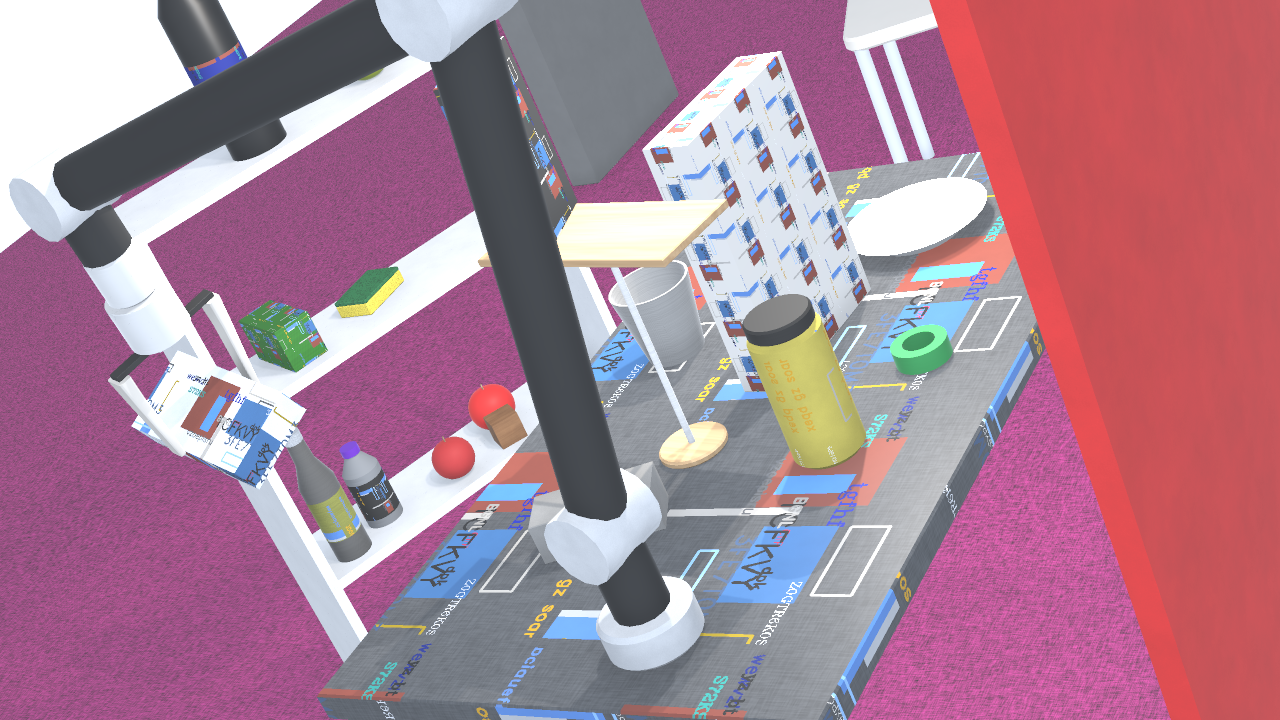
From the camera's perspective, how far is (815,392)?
166.5 cm

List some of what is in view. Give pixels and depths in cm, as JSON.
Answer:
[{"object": "box", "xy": [767, 198], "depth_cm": 182.3}, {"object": "plate", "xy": [917, 217], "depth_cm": 205.3}]

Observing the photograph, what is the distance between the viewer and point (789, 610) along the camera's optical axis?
1549 millimetres

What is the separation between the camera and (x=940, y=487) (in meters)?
1.61

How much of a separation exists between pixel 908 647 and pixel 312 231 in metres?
3.02

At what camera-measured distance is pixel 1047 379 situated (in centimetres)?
333.7

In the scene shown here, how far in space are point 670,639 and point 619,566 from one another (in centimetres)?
7.6

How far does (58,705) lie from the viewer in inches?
145.35

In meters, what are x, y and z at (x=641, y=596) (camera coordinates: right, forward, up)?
(0.001, 1.537, -0.188)

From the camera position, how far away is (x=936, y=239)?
199.3 centimetres

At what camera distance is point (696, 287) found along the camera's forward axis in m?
2.12

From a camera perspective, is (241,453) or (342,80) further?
(241,453)

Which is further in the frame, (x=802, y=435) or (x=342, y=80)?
(x=802, y=435)

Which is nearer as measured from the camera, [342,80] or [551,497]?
[342,80]

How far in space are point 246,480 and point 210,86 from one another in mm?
466

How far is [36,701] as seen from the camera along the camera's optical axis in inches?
147.19

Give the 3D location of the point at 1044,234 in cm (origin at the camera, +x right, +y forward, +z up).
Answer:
(22.4, 106.8, 6.9)

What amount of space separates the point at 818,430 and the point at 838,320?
0.26 metres
